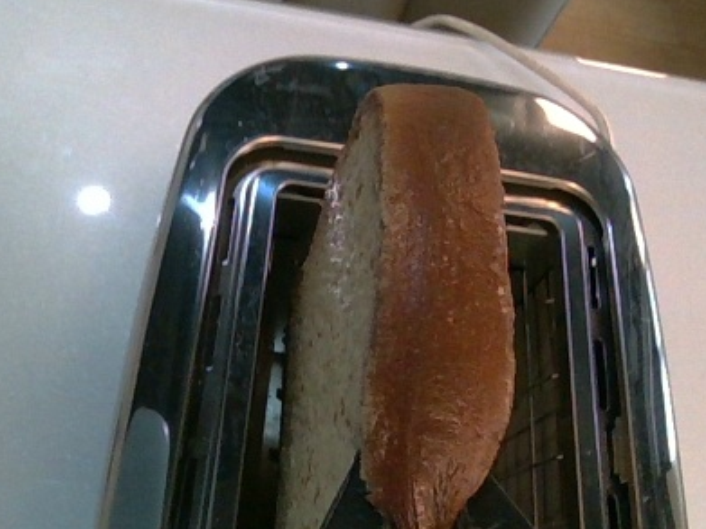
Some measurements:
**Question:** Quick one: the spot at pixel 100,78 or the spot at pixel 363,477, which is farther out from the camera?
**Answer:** spot at pixel 100,78

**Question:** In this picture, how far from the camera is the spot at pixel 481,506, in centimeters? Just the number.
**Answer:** 7.9

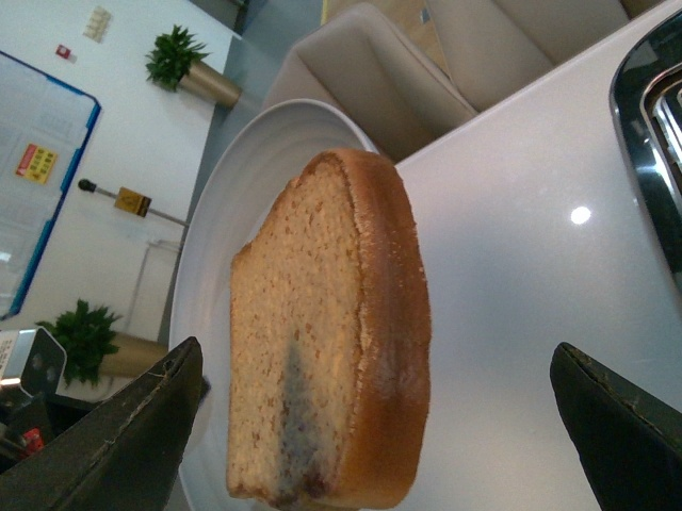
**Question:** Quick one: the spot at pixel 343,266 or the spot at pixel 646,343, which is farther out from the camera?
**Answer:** spot at pixel 646,343

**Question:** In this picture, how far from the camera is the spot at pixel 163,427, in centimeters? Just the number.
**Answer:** 8.1

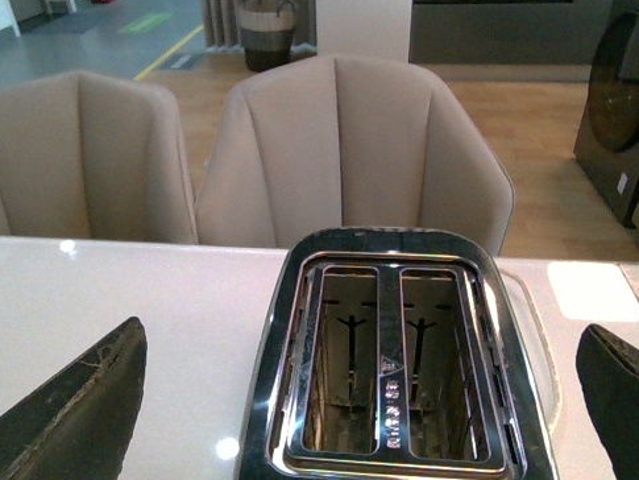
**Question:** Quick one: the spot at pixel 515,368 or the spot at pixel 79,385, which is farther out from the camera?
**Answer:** spot at pixel 515,368

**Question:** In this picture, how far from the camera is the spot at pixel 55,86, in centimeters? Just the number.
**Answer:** 84.4

